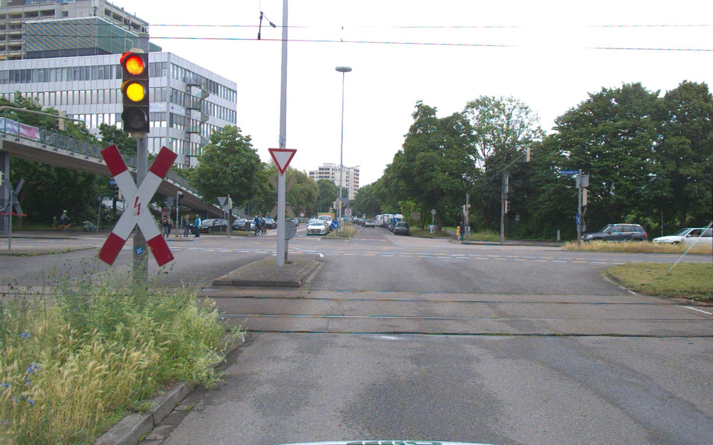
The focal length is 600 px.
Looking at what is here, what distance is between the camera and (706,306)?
11526mm

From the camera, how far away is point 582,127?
180 ft

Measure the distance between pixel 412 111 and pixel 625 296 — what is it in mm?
57027

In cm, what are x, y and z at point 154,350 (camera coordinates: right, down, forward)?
(-185, 112, 536)

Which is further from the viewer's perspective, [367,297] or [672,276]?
[672,276]

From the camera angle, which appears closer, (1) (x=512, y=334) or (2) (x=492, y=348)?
(2) (x=492, y=348)

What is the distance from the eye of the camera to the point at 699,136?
52.6 meters

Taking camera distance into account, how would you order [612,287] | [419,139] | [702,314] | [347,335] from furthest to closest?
[419,139]
[612,287]
[702,314]
[347,335]

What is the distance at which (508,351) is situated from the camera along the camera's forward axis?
7.20 meters

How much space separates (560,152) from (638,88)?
28.7ft

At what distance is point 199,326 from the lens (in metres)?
6.22

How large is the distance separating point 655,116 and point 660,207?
7.86 m

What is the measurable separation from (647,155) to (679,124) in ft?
13.2

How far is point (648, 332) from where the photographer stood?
864 cm

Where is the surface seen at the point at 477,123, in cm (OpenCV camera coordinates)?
(1309, -1040, 6849)

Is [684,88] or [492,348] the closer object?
[492,348]

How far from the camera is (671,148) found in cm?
5105

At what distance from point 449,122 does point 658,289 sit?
5402 cm

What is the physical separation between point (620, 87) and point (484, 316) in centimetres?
5137

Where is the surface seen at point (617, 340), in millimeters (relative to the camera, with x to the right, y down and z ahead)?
(3369, 1531, 7906)

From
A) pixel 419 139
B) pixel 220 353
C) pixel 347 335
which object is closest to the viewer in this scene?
pixel 220 353

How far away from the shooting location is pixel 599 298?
41.2 feet

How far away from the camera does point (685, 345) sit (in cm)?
773
